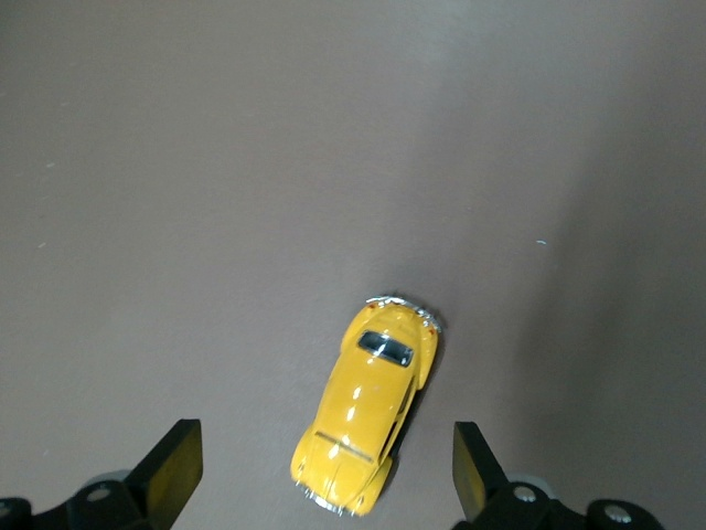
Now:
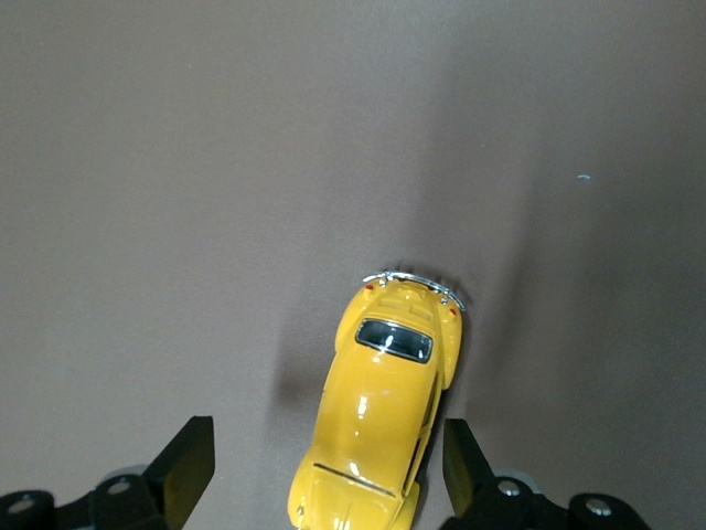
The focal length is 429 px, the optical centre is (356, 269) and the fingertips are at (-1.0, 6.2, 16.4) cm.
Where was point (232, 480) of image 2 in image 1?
[246, 444]
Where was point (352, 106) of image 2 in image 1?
[372, 164]
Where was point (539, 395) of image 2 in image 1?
[491, 401]
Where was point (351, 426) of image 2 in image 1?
[346, 408]
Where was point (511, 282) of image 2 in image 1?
[478, 315]
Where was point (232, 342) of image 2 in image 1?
[259, 336]
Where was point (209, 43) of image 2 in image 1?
[266, 100]
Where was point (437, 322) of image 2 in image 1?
[418, 339]
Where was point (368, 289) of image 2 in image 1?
[370, 308]
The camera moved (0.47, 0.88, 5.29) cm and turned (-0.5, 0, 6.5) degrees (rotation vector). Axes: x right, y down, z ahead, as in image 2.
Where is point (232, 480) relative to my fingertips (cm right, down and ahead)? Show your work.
Match in image 1: (246, 444)
Lens distortion: small
Corrected for the turn = (246, 444) rotated by (0.5, 0, -6.5) degrees = (267, 451)
Disparity in x = 267 - 232 = 35 px
Pixels from centre = 267 - 356 = -89 px
Depth = (focal length * move right - pixels from centre * move ahead) / disparity = (429 * 0.47 - (-89) * 5.29) / 35 = (201.63 - (-470.81)) / 35 = 672.44 / 35 = 19.2 cm
Right of the camera = (x - centre x) * depth / focal length = (232 - 356) * 19.2 / 429 = -5.5 cm
Down from the camera = (y - centre y) * depth / focal length = (480 - 269) * 19.2 / 429 = 9.4 cm
Offset = (right, down, depth) - fingertips = (-5.5, 9.4, 19.2) - (-1.0, 6.2, 16.4) = (-4.5, 3.2, 2.8) cm
If I closed now, would that point be between the fingertips? no
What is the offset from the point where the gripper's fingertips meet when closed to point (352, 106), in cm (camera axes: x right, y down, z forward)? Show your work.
Match in image 1: (372, 164)
Lens distortion: small
Corrected for the turn = (372, 164) rotated by (0.5, 0, -6.5) degrees = (360, 159)
Disparity in y = 159 - 106 = 53 px
Pixels from centre = 159 - 269 = -110 px
Depth = (focal length * move down - pixels from centre * move ahead) / disparity = (429 * 0.88 - (-110) * 5.29) / 53 = (377.52 - (-581.9)) / 53 = 959.42 / 53 = 18.1 cm
Right of the camera = (x - centre x) * depth / focal length = (352 - 356) * 18.1 / 429 = -0.2 cm
Down from the camera = (y - centre y) * depth / focal length = (106 - 269) * 18.1 / 429 = -6.9 cm
Offset = (right, down, depth) - fingertips = (-0.2, -6.9, 18.1) - (-1.0, 6.2, 16.4) = (0.8, -13.1, 1.7) cm
If I closed now, would that point be between the fingertips? no
